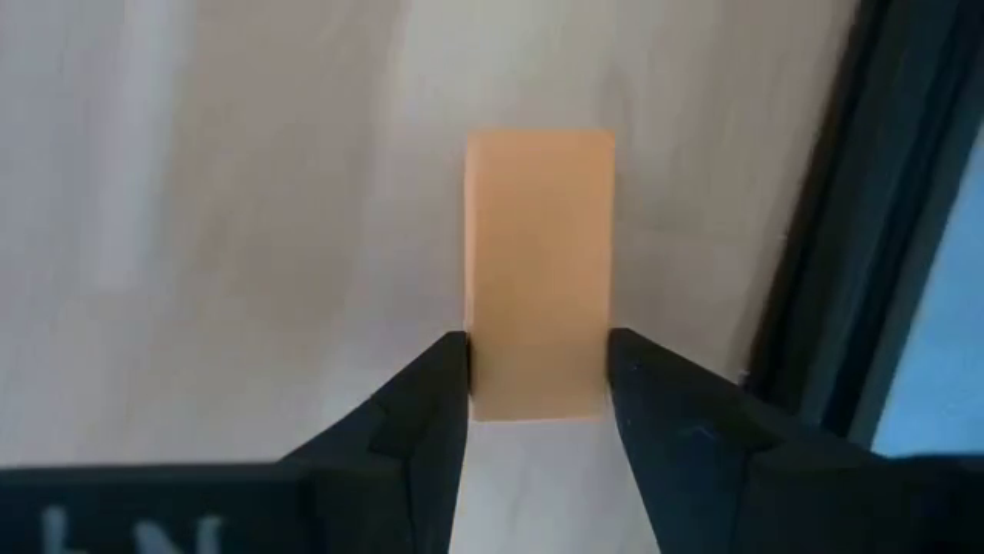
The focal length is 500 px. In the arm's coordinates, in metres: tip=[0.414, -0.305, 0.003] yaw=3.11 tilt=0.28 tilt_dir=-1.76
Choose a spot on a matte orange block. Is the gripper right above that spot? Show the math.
Matte orange block: pixel (537, 293)
Where the gripper would land: (538, 360)
Offset right in the image ≈ -0.002 m
Offset up in the image ≈ 0.017 m
Image right, in the arm's axes = (cos(yaw), sin(yaw)) = (cos(3.11), sin(3.11)) = (-1.000, 0.032)
Image up, in the arm's axes = (-sin(yaw), cos(yaw)) = (-0.032, -1.000)
Move = offset right × image right + offset up × image up = -0.002 × (-1.000, 0.032) + 0.017 × (-0.032, -1.000) = (0.001, -0.017) m
Target = tip + move = (0.414, -0.305) + (0.001, -0.017) = (0.415, -0.322) m
Length of the move = √(0.001² + (-0.017)²) = 0.017 m
Lined up (within 0.02 m)? 0.017 < 0.02, so yes
